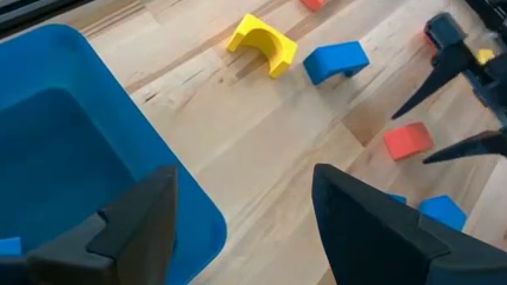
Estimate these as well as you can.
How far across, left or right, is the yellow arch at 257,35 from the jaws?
right: 2.9 cm
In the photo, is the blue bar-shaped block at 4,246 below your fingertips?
yes
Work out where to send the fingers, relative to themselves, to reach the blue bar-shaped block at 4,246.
left: 13.8 cm, down: 9.5 cm and forward: 8.9 cm
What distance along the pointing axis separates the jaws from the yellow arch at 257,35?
approximately 29.2 cm
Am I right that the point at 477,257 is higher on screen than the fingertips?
no
